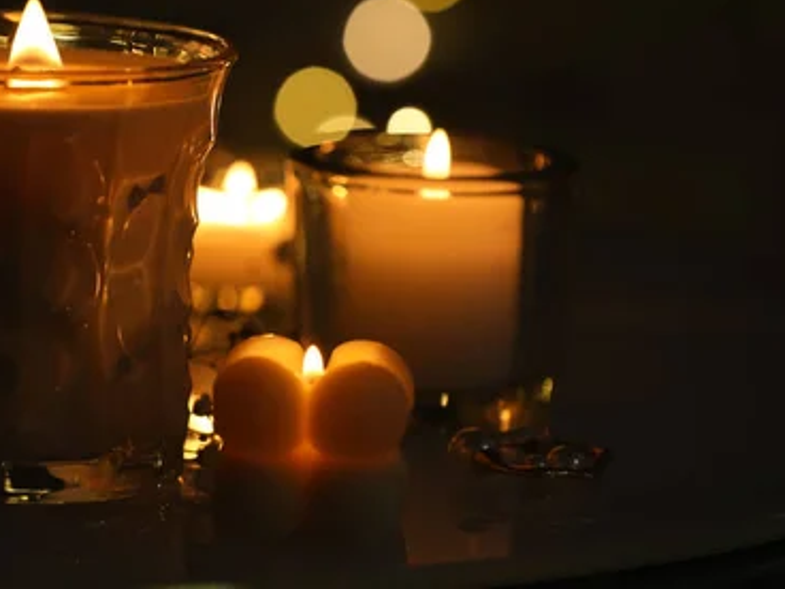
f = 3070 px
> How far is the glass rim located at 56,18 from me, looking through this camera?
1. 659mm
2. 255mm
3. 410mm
1. 659mm
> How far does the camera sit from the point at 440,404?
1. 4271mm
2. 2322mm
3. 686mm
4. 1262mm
3. 686mm
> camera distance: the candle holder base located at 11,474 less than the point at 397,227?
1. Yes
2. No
1. Yes
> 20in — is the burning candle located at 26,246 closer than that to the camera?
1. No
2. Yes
1. No
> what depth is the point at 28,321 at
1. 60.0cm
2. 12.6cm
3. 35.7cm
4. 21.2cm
1. 60.0cm
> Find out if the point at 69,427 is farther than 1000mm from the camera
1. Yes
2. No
2. No
